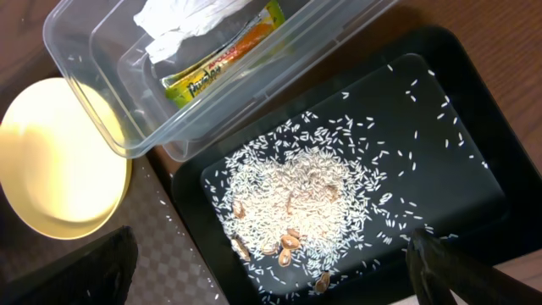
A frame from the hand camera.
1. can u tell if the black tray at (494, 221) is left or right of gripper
right
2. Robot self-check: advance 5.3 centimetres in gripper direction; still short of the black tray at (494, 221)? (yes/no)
Yes.
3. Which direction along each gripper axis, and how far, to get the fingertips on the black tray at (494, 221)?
Right by 19.3 centimetres; down by 8.0 centimetres; forward by 11.7 centimetres.
